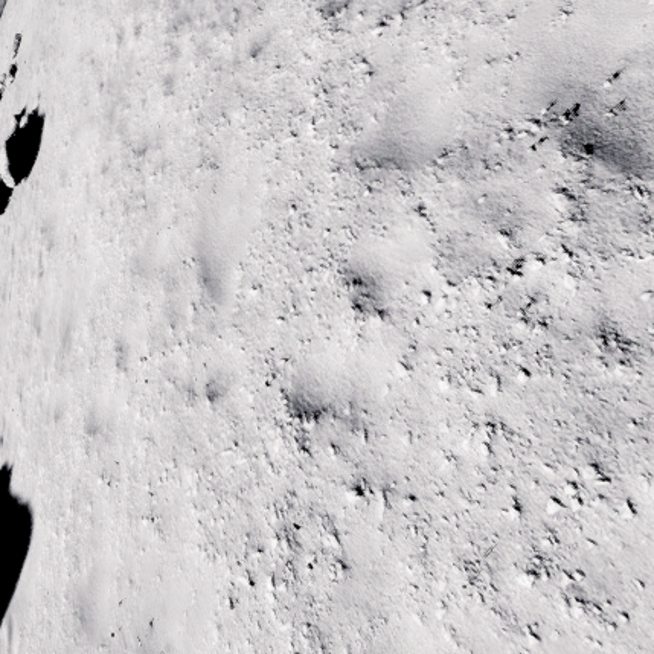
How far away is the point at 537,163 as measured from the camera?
3145 millimetres

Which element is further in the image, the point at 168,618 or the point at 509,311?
the point at 168,618

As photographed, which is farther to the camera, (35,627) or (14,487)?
(14,487)

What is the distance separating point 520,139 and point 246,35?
462cm

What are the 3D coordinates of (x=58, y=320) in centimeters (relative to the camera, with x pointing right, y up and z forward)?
(-447, 10, 896)

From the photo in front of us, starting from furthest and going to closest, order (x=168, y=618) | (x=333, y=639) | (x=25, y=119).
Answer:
(x=25, y=119) → (x=168, y=618) → (x=333, y=639)

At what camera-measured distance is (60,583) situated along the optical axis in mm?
6560

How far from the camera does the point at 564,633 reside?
2401mm

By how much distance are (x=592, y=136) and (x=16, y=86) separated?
2034 cm

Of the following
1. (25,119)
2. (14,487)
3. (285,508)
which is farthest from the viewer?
(25,119)

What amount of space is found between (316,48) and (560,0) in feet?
8.79

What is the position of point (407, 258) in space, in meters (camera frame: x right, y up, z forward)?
(0.64, 0.53, 3.70)

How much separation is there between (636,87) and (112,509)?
6.50 m

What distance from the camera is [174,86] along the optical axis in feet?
25.2

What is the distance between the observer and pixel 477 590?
9.05 feet

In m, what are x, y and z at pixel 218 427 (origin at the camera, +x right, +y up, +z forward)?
(-1.00, -0.97, 4.87)

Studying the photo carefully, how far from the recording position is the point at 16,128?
14.7 metres

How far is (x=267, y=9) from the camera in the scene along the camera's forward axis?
245 inches

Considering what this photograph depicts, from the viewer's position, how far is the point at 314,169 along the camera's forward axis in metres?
4.76

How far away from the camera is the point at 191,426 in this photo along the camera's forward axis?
5209 millimetres

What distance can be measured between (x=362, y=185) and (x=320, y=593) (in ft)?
10.6

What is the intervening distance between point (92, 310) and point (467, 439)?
6.65m

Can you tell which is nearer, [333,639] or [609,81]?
[609,81]
